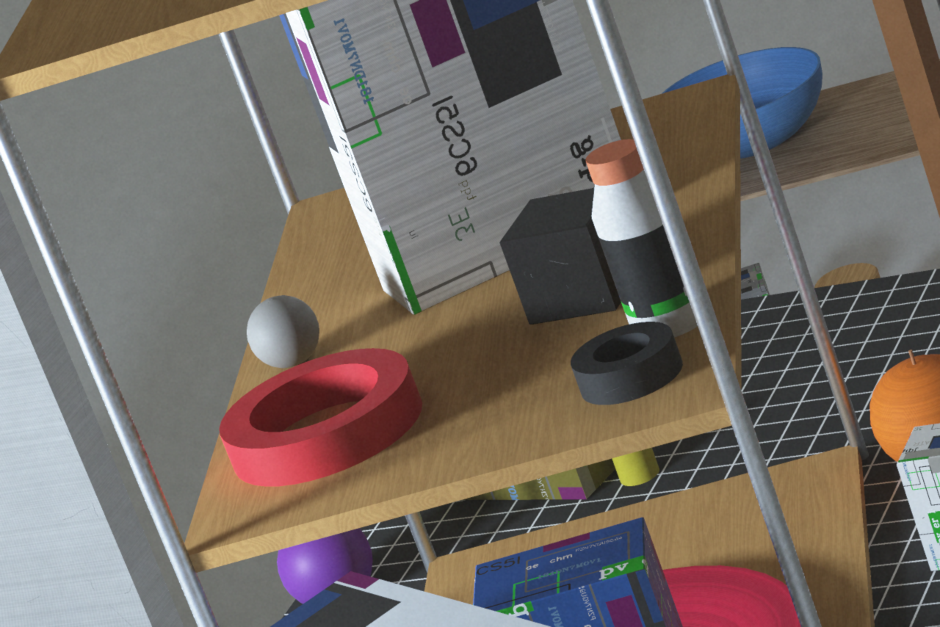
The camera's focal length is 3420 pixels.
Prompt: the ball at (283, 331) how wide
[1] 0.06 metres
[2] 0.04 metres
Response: [2] 0.04 metres

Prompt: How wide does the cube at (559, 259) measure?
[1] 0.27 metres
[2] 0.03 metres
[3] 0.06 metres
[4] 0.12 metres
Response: [3] 0.06 metres

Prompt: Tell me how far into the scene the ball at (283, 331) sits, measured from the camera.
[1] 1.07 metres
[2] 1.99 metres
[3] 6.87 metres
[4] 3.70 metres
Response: [2] 1.99 metres

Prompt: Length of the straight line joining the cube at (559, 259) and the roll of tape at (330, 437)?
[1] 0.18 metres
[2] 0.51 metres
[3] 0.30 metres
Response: [1] 0.18 metres

